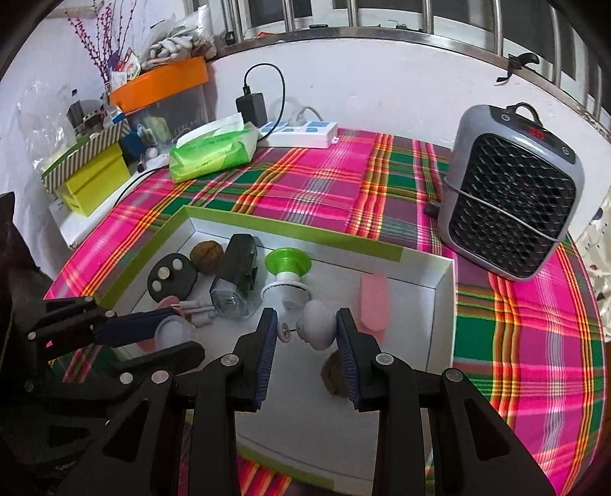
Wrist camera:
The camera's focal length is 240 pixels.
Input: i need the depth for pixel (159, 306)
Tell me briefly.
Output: Looks like 5.9 inches.
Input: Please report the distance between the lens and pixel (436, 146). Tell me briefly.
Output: About 13.6 inches.
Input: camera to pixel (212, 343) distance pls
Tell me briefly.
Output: I'd say 5.8 inches.
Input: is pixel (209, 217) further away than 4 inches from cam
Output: Yes
